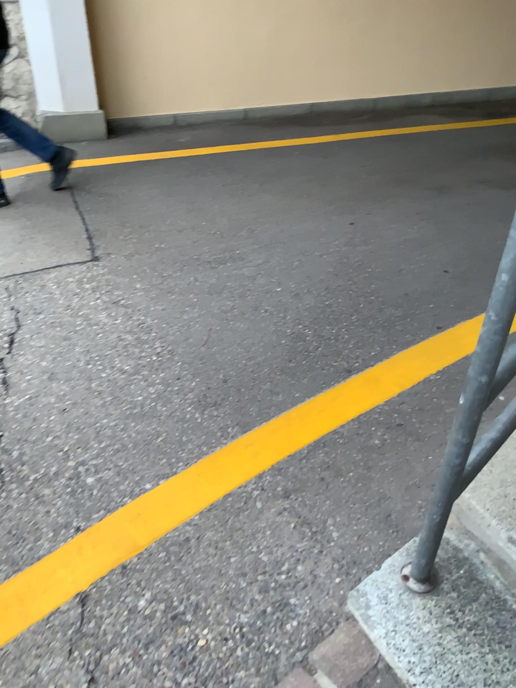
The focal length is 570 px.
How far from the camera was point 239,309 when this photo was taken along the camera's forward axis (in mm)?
2430

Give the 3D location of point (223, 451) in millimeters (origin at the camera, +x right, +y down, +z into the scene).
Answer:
(-104, 354, 1749)

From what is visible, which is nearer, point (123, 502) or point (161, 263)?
point (123, 502)

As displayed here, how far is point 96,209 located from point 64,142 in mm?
1370

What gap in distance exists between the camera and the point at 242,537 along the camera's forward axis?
1.50m

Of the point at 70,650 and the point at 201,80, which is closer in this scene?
the point at 70,650

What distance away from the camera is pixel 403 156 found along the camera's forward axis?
431cm

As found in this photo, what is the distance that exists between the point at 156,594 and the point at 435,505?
70 cm

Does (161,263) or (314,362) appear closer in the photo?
(314,362)

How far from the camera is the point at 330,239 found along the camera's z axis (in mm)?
3021

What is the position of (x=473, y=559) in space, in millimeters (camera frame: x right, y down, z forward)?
(502, 517, 1320)

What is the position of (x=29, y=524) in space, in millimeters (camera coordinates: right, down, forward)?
(-625, 516, 1562)

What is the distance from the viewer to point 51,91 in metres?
4.33

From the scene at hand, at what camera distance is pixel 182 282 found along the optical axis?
2.63 meters

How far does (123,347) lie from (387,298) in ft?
3.77

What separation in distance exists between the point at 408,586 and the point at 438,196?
2.83 m

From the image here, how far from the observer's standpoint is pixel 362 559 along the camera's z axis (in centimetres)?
143

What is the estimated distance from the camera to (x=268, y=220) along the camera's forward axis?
127 inches

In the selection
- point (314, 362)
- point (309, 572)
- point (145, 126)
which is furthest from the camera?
point (145, 126)

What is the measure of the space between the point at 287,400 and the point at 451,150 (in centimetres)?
333

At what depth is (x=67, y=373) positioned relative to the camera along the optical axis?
208 centimetres

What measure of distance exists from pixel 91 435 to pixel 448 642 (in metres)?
1.17

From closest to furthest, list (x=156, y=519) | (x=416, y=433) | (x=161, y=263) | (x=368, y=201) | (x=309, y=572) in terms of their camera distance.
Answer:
(x=309, y=572) < (x=156, y=519) < (x=416, y=433) < (x=161, y=263) < (x=368, y=201)
